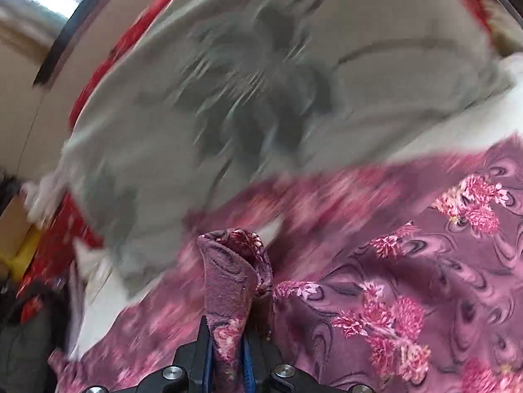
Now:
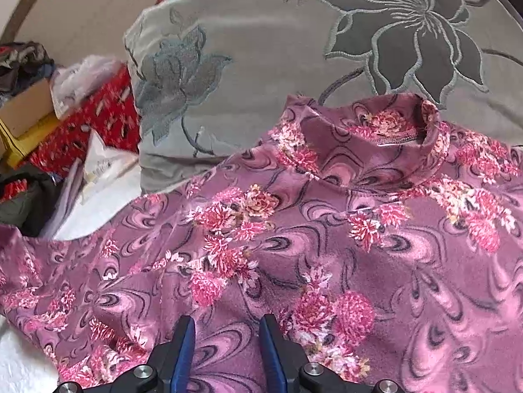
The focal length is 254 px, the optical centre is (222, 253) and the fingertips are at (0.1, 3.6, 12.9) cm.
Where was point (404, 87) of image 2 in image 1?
[266, 162]
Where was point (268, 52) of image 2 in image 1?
[157, 177]
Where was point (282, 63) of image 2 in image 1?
[170, 181]
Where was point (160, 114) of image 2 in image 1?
[113, 239]
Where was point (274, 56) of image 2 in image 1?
[163, 180]
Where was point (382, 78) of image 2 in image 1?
[250, 156]
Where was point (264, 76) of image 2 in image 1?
[164, 198]
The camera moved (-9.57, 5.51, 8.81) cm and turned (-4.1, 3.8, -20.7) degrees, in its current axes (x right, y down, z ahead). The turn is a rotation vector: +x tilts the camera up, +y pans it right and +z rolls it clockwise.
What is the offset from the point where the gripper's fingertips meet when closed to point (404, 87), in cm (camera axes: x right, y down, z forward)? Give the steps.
Same point in image 1: (266, 162)
Lens distortion: too large to triangulate
Depth by eye ≈ 13.9 cm
Right of the camera ≈ 15.5 cm
Down from the camera ≈ -14.2 cm
Offset = (right, down, depth) − fingertips = (15.5, -14.2, 13.9) − (0.1, 3.6, 12.9) = (15.4, -17.8, 1.0) cm
Between the fingers? no
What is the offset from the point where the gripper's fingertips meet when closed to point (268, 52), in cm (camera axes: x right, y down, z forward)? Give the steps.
Same point in image 1: (157, 177)
Lens distortion: too large to triangulate
Depth by eye ≈ 17.9 cm
Right of the camera ≈ 4.3 cm
Down from the camera ≈ -18.8 cm
Offset = (right, down, depth) − fingertips = (4.3, -18.8, 17.9) − (0.1, 3.6, 12.9) = (4.2, -22.4, 5.0) cm
Between the fingers? no
